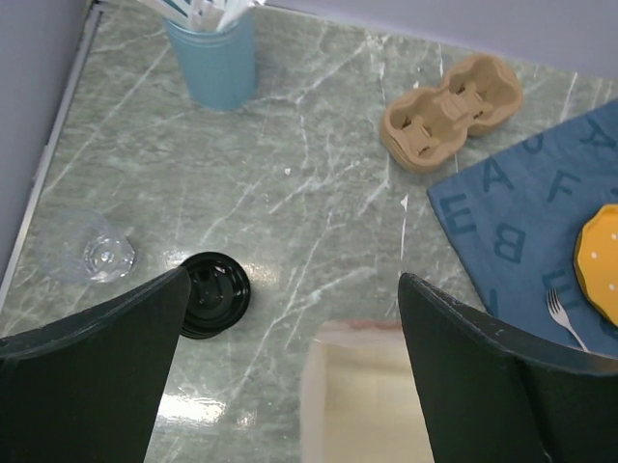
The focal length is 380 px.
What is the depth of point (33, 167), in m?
0.52
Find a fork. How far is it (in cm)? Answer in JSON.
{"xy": [556, 311], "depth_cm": 53.2}
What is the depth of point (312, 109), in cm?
57.5
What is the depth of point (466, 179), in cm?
56.2
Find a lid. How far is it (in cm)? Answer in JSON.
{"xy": [219, 296], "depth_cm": 43.5}
